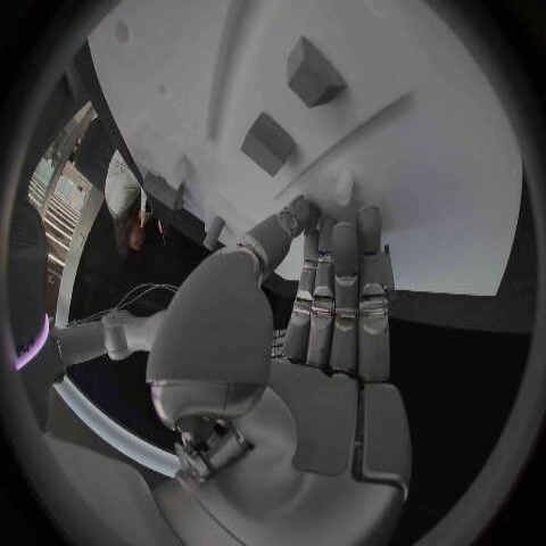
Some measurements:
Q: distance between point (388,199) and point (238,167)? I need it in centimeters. 11 cm
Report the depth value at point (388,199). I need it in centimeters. 8 cm
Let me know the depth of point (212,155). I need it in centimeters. 11 cm
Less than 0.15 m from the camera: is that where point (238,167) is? yep
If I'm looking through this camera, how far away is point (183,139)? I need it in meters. 0.10 m
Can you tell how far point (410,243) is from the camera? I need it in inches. 4 in
